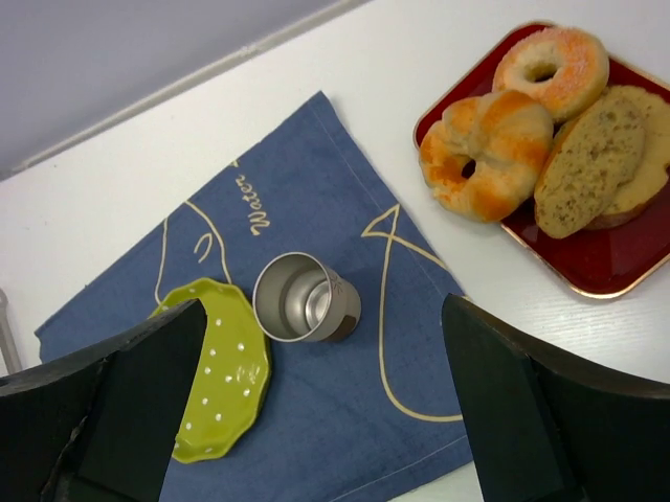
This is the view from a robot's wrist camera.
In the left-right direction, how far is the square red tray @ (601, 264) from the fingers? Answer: Right 8.6 inches.
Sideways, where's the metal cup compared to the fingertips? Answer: Left 1.0 inches.
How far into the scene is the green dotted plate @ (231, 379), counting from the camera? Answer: 17.5 inches.
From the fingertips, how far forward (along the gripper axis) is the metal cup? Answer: 5.6 inches.
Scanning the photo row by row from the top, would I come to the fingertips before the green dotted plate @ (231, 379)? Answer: Yes.
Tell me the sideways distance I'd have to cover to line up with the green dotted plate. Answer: Left 4.2 inches.
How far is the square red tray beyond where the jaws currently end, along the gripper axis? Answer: 4.8 inches.
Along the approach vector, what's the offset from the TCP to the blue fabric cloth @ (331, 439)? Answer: 1.3 inches.
